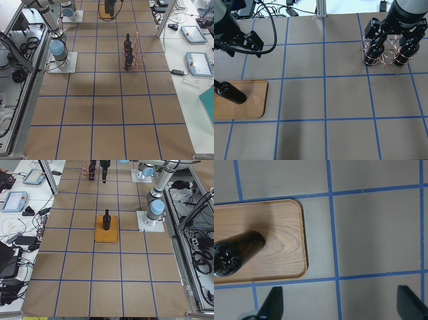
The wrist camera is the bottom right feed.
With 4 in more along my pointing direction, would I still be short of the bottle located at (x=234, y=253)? Yes
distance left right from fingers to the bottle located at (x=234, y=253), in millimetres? For the bottle located at (x=234, y=253): 188 mm to the left.
